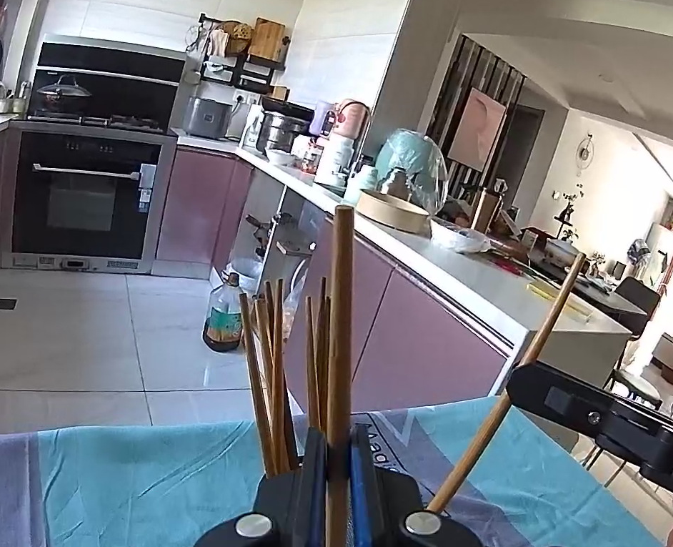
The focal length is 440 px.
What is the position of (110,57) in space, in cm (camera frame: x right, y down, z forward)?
(-128.8, -129.4, 208.4)

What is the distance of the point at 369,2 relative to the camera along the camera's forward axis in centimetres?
186.6

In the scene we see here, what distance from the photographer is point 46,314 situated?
5.398 ft

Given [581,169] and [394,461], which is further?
[581,169]

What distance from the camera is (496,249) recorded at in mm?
1341

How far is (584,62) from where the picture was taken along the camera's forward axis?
2842 mm

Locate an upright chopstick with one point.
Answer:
[339,323]

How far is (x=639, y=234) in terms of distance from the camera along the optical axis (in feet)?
16.40

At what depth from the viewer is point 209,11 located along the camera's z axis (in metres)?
2.33

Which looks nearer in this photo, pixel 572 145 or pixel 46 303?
pixel 46 303

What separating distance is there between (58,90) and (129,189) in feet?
2.31

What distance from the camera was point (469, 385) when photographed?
855 millimetres

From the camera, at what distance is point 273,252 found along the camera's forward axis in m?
1.85

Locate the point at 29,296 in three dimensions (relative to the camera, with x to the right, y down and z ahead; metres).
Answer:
(-1.457, 0.065, 1.717)

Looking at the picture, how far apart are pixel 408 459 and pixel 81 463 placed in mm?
316

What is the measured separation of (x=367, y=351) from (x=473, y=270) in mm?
357

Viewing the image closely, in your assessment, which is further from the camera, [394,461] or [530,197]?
[530,197]

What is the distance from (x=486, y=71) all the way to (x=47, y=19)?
3450 millimetres
